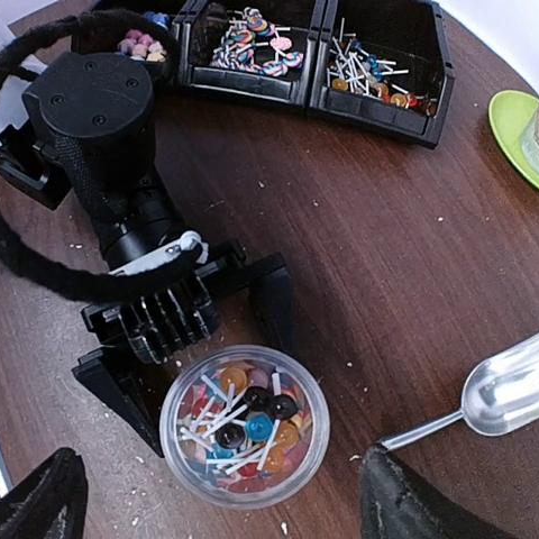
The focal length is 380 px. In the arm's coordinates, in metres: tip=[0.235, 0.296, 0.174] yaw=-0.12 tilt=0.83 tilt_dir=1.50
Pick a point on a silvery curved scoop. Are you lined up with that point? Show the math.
Silvery curved scoop: at (519, 384)
Going straight down, the gripper lands at: (235, 444)
Error right in the image ≈ 0.207 m
Error up in the image ≈ 0.015 m
Image right, in the arm's axes = (cos(yaw), sin(yaw)) = (cos(-0.12), sin(-0.12)) = (0.993, -0.120)
Image up, in the arm's axes = (-sin(yaw), cos(yaw)) = (0.120, 0.993)
Move = error right × image right + error up × image up = 0.207 × (0.993, -0.120) + 0.015 × (0.120, 0.993) = (0.207, -0.010) m
Goal = tip + move = (0.235, 0.296) + (0.207, -0.010) = (0.442, 0.286) m
Distance to move = √(0.207² + (-0.010)²) = 0.207 m
Lined up (within 0.02 m)? 0.207 ≥ 0.02, so no
